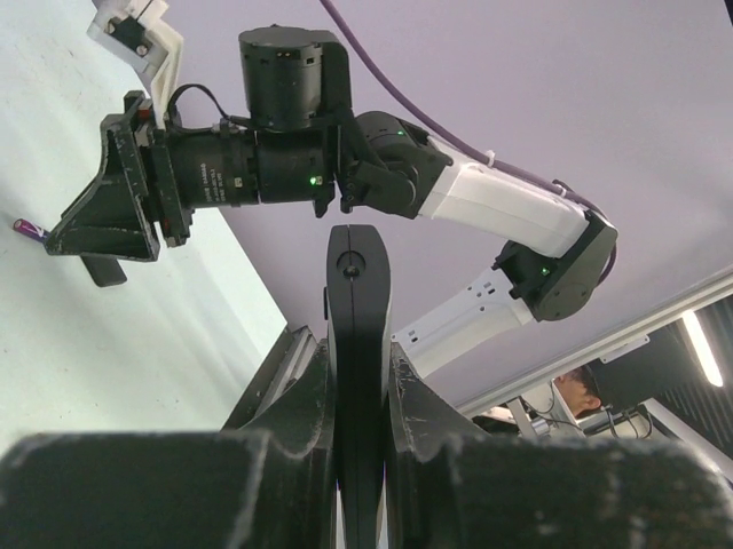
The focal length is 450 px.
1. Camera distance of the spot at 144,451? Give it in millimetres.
37 millimeters
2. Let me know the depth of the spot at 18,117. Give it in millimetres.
398 millimeters
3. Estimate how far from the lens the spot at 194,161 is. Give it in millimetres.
309 millimeters
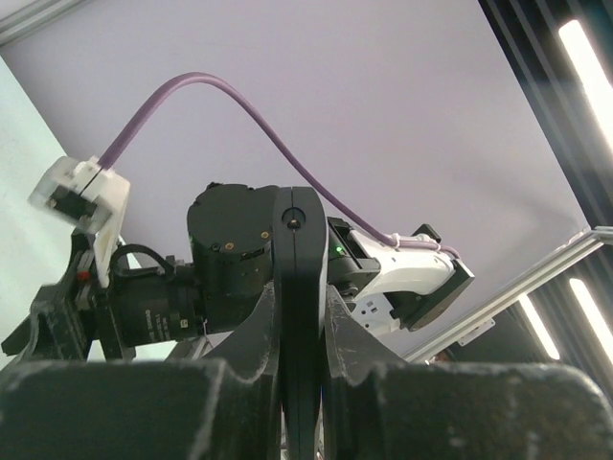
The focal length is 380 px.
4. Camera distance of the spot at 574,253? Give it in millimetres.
912 millimeters
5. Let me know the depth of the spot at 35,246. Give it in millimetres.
463 millimeters
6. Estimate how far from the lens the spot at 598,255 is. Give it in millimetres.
2516 millimeters
